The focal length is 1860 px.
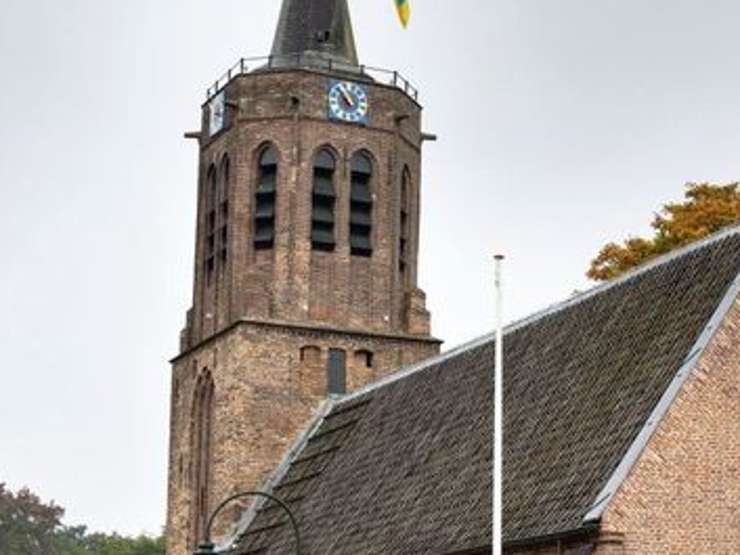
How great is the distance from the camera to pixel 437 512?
37.6m

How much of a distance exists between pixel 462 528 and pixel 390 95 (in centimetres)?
2640

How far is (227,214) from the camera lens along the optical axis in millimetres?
59148

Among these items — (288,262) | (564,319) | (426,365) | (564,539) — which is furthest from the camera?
(288,262)

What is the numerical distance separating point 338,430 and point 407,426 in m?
6.71

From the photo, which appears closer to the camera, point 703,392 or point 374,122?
point 703,392

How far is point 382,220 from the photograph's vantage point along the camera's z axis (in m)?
58.3

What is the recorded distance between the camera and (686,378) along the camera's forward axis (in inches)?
1233

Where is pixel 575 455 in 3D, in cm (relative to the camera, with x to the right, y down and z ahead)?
(368, 320, 3313)

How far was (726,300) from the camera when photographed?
31886mm

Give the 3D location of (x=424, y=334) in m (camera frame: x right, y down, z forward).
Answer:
(1.71, 1.77, 58.17)

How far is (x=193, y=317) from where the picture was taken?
61.1 m

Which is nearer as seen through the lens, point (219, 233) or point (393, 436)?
point (393, 436)

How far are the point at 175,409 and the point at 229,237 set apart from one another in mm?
6345

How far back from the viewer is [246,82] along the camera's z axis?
59163 mm

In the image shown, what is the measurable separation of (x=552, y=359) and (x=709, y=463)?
8.01 metres

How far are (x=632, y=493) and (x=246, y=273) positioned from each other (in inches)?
1128

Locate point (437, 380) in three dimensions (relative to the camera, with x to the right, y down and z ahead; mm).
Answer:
(1664, 2541, 45953)

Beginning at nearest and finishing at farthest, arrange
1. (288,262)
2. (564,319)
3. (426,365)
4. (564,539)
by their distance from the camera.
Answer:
(564,539), (564,319), (426,365), (288,262)

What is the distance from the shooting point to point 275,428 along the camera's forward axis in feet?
184

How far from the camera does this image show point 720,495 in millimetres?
31024

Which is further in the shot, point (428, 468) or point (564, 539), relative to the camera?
point (428, 468)

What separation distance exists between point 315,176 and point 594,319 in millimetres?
21423
